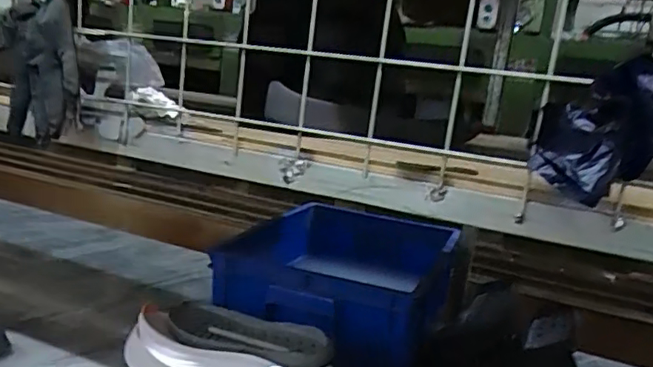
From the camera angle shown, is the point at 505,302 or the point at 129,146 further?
the point at 505,302

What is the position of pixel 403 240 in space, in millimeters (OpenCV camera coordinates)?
(164, 123, 1236)

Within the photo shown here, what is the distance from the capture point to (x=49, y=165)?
2.715m

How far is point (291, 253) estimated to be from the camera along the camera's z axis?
124.8cm

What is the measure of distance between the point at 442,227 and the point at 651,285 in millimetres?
1214

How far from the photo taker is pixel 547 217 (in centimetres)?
45.8

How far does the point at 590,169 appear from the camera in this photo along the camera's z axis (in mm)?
418

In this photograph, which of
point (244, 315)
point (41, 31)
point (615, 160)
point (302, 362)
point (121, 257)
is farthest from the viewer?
point (121, 257)

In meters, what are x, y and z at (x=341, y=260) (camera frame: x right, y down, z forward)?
(0.032, 0.165, 1.218)

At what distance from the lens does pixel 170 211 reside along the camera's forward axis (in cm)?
244.3

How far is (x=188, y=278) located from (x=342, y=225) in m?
0.357

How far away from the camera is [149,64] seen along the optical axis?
1261 millimetres

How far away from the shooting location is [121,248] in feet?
4.648

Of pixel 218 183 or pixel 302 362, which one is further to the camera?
pixel 218 183

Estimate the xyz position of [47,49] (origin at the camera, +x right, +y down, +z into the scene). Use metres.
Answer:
(-0.283, -0.134, 0.607)

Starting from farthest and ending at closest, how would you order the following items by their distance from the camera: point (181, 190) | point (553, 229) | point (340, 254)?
point (181, 190) → point (340, 254) → point (553, 229)

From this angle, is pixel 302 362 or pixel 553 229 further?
pixel 302 362

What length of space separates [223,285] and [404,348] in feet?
1.007

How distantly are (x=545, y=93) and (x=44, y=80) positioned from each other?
492 mm

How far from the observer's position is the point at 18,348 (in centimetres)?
89.1

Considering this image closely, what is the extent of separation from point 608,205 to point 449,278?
70.1cm

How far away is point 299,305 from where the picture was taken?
88.6 centimetres

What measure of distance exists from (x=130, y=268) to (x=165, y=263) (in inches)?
3.08
